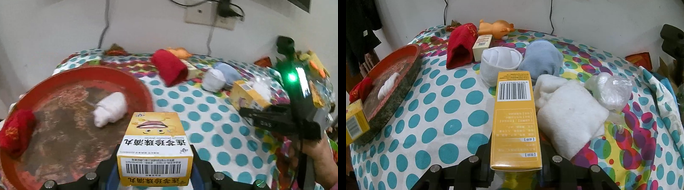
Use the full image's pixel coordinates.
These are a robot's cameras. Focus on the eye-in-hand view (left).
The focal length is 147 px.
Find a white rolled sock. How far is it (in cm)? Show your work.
Position in the image: (110, 108)
Edge pixels: (93, 119), (126, 100)
Apparent span = √((126 − 93)² + (119 − 100)²) = 38 px
True span ≈ 6.5 cm
Depth = focal length × true span / apparent span = 147 × 6.5 / 38 = 25.1 cm
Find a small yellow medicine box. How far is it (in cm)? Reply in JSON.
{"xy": [155, 149], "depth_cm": 9.9}
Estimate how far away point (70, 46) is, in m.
0.463
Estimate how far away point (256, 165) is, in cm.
18.5
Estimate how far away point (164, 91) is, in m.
0.320
